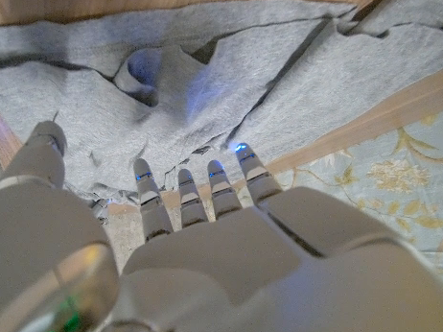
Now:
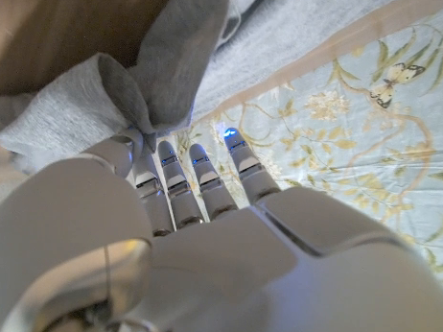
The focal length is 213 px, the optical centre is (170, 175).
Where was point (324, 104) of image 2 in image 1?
[393, 173]
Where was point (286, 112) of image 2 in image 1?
[345, 180]
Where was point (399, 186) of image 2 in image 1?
out of view
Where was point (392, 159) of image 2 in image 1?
out of view
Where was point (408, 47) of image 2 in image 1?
out of view
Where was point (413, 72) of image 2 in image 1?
out of view
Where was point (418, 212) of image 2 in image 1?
out of view
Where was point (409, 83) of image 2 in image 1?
out of view
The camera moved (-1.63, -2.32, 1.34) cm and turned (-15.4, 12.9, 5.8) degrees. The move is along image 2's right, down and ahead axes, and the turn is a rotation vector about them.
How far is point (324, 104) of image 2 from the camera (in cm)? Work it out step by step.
Match in image 1: (393, 173)
Lens distortion: small, but non-square pixels can throw off triangulation
Estimated depth ~ 54.6 cm
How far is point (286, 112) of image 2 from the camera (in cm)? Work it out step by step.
Match in image 1: (345, 180)
Lens distortion: small, but non-square pixels can throw off triangulation
Estimated depth ~ 61.5 cm
